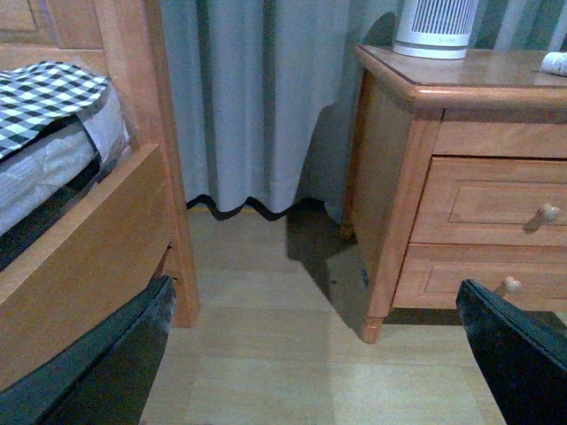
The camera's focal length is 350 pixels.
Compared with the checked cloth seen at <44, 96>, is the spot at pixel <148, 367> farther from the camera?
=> No.
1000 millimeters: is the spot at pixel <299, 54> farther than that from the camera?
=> No.
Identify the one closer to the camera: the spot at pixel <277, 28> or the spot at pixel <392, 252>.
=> The spot at pixel <392, 252>.
